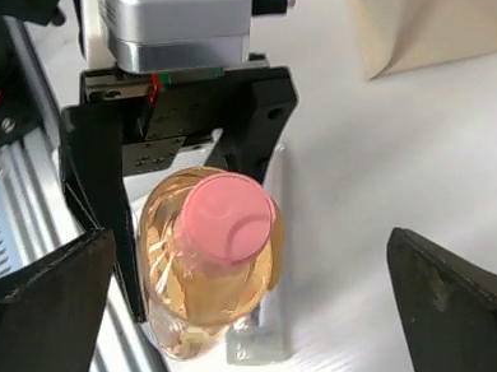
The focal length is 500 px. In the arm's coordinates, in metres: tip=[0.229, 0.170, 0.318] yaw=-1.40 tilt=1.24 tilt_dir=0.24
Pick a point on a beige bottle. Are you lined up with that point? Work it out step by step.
Beige bottle: at (212, 227)
Going straight down, the gripper lands at: (262, 252)
Error right in the picture ≈ -0.017 m
Error up in the picture ≈ 0.009 m
Picture right, in the arm's axes = (cos(yaw), sin(yaw)) = (cos(-1.40), sin(-1.40)) = (0.170, -0.985)
Picture up, in the arm's axes = (-sin(yaw), cos(yaw)) = (0.985, 0.170)
Move = error right * picture right + error up * picture up = -0.017 * (0.170, -0.985) + 0.009 * (0.985, 0.170) = (0.006, 0.018) m
Target = tip + move = (0.229, 0.170) + (0.006, 0.018) = (0.235, 0.188) m
Distance to move = sqrt(0.006^2 + 0.018^2) = 0.019 m
Lined up (within 0.02 m)? 0.019 < 0.02, so yes
